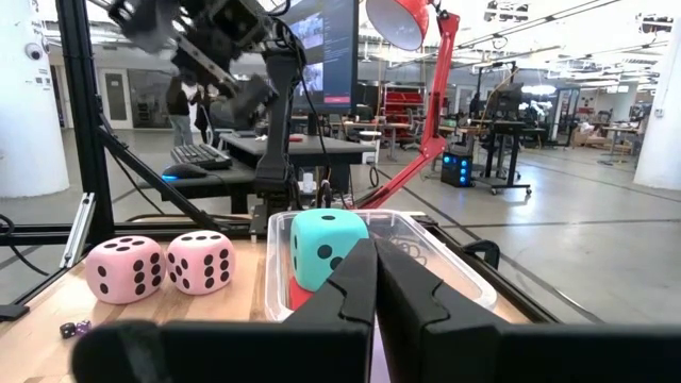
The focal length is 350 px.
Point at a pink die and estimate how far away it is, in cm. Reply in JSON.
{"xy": [126, 261], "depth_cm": 48.7}
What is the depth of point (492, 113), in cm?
466.4
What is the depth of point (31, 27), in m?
3.335
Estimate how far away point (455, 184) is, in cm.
490.1
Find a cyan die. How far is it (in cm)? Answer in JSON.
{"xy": [327, 229], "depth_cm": 38.3}
